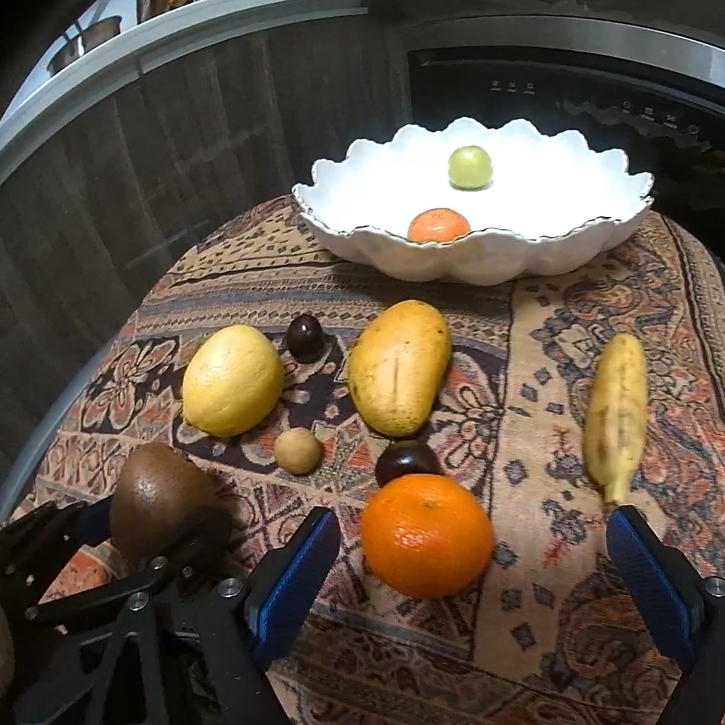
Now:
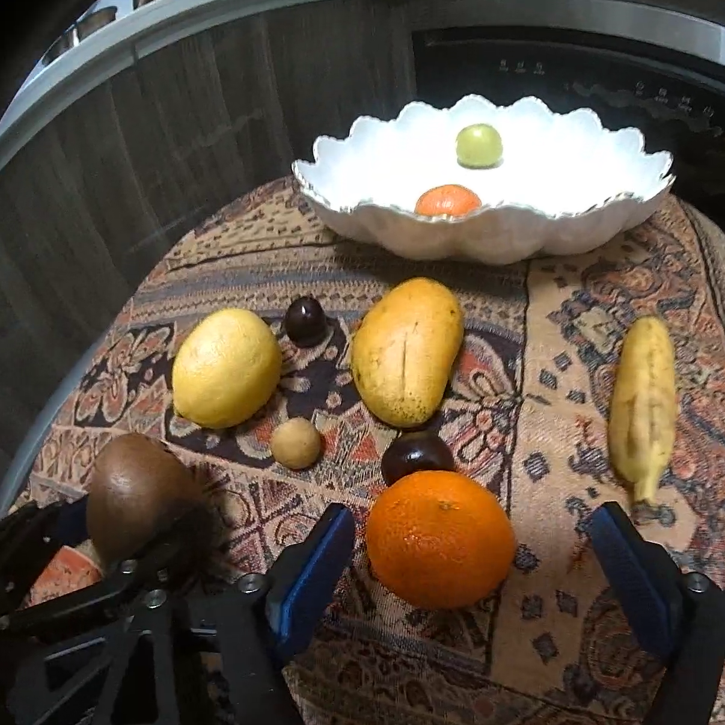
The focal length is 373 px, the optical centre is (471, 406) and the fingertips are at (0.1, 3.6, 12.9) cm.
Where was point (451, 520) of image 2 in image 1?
[436, 520]
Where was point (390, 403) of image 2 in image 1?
[383, 414]
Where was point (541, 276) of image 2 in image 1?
[525, 296]
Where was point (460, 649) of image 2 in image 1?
[446, 637]
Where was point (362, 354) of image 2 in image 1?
[358, 370]
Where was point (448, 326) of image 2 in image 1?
[436, 345]
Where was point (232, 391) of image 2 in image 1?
[238, 402]
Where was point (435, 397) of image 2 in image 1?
[424, 409]
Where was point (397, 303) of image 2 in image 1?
[389, 323]
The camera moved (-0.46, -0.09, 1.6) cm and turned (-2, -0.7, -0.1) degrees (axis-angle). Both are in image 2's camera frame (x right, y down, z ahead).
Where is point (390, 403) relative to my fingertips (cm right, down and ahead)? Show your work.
Same point in image 1: (383, 414)
Lens distortion: small
Corrected for the turn = (383, 414) rotated by (2, 0.7, 0.1) degrees = (388, 401)
Disparity in x = 388 − 390 = -2 px, too small to triangulate
Depth by eye ≈ 15.1 cm
Right of the camera = (x − centre x) × depth ÷ focal length = (390 − 471) × 15.1 ÷ 373 = -3.3 cm
Down from the camera = (y − centre y) × depth ÷ focal length = (403 − 406) × 15.1 ÷ 373 = -0.1 cm
From the fingertips = (right, down, depth) − fingertips = (-3.3, -0.1, 15.1) − (0.1, 3.6, 12.9) = (-3.4, -3.7, 2.2) cm
Between the fingers? no
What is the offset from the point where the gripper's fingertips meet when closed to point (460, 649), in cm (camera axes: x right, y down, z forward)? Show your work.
Same point in image 1: (446, 637)
Lens distortion: too large to triangulate
Depth by eye ≈ 11.1 cm
Right of the camera ≈ -0.4 cm
Down from the camera ≈ 8.6 cm
From the fingertips = (right, down, depth) − fingertips = (-0.4, 8.6, 11.1) − (0.1, 3.6, 12.9) = (-0.5, 5.0, -1.8) cm
Between the fingers? no
